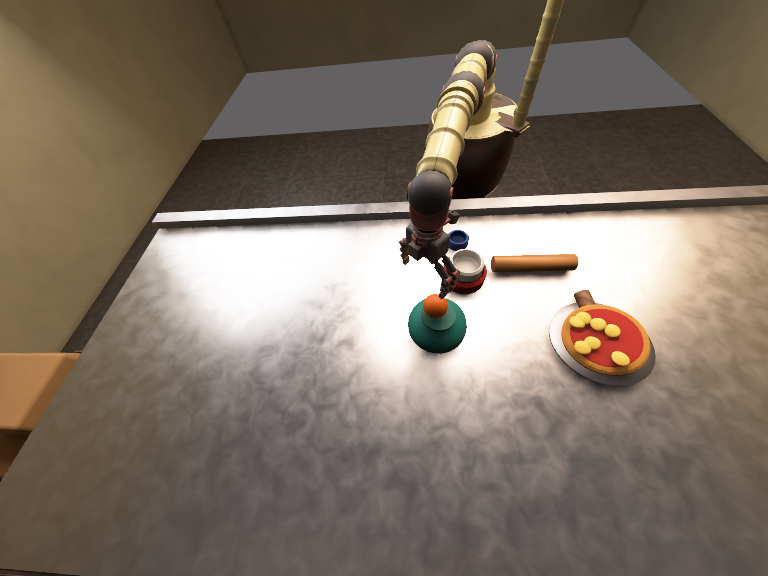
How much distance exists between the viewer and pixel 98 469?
76.6 cm

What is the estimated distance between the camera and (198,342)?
0.945 metres

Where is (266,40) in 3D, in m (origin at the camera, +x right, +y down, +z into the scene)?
(-1.563, -3.292, 3.785)

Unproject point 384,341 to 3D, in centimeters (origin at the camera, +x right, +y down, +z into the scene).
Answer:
(0.2, 16.7, 88.7)

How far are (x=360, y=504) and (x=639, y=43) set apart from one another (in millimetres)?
5416

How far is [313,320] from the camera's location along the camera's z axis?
95.0 centimetres

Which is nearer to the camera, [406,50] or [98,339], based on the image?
[98,339]

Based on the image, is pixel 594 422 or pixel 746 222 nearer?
pixel 594 422

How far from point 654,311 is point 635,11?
4.782 metres

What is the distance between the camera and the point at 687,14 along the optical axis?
111.56 inches

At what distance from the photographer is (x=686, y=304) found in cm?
86.3

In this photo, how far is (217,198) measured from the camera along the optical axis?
2.610m

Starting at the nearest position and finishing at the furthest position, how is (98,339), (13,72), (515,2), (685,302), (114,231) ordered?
(685,302) < (98,339) < (13,72) < (114,231) < (515,2)

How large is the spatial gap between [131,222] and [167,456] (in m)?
2.436

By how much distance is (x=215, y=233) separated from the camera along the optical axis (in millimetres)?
1221

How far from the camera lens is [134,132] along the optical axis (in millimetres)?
2418

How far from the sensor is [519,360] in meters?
0.819

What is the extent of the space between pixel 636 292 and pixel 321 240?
1095 mm

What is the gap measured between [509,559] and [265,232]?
4.132 feet

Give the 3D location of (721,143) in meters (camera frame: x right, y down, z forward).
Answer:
(2.833, -1.213, 2.388)

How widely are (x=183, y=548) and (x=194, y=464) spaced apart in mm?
169

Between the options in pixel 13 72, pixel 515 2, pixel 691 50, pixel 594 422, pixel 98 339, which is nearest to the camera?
pixel 594 422

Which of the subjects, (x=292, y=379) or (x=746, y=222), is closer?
(x=292, y=379)
